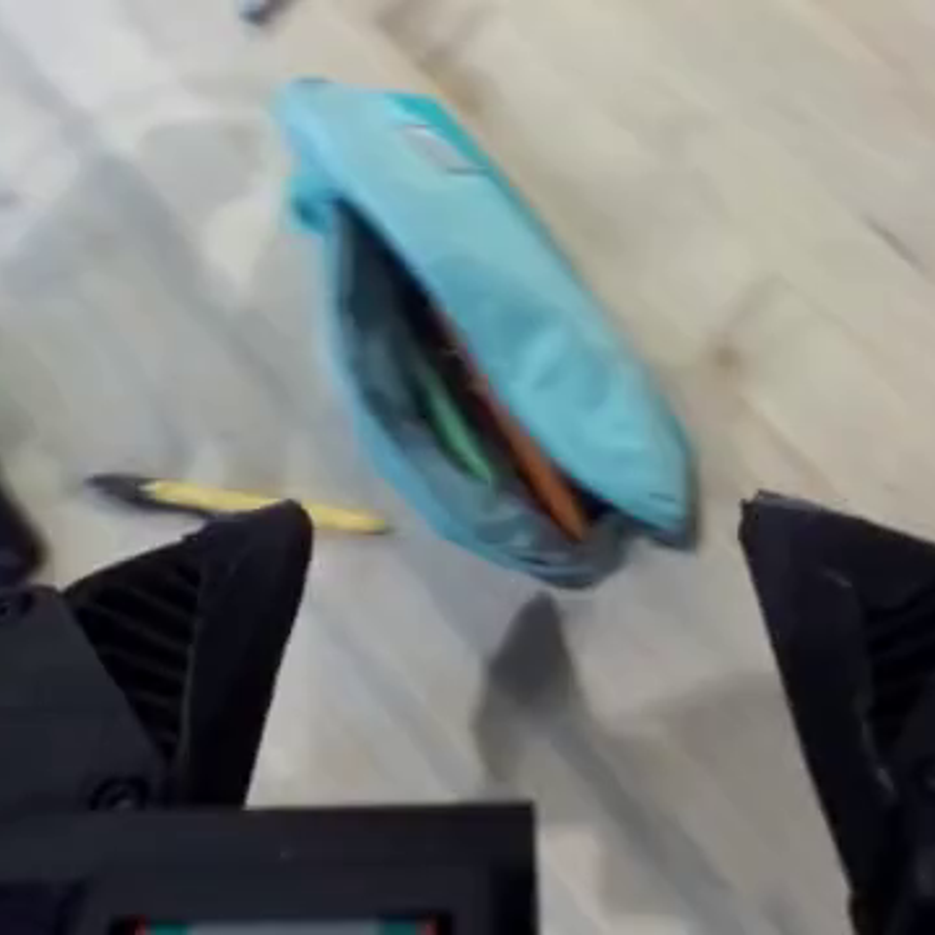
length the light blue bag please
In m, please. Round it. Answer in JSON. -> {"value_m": 0.23}
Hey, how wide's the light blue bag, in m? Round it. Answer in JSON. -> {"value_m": 0.10}
